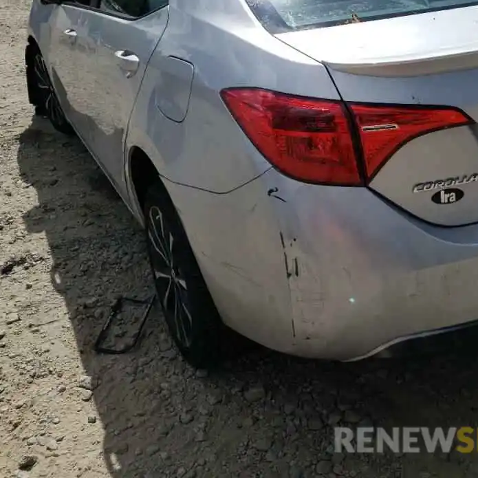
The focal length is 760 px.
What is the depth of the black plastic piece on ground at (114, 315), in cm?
314.5
